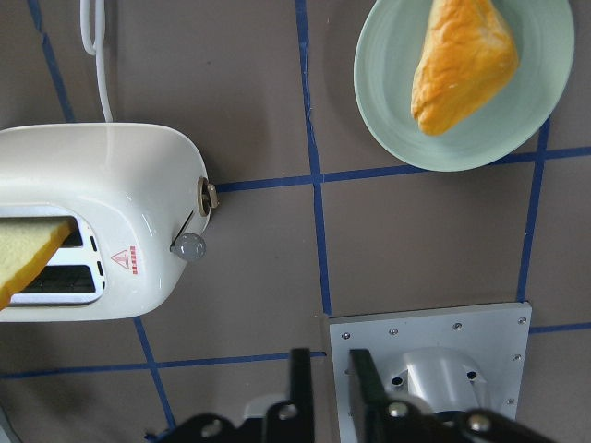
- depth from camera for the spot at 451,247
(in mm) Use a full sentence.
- The distance from the camera to the spot at 451,247 comes out to 497 millimetres.
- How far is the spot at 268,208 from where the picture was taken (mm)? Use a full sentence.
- Looking through the camera, the spot at 268,208 is about 479 millimetres away.
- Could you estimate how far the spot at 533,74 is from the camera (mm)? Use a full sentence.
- The distance from the camera to the spot at 533,74 is 401 millimetres.
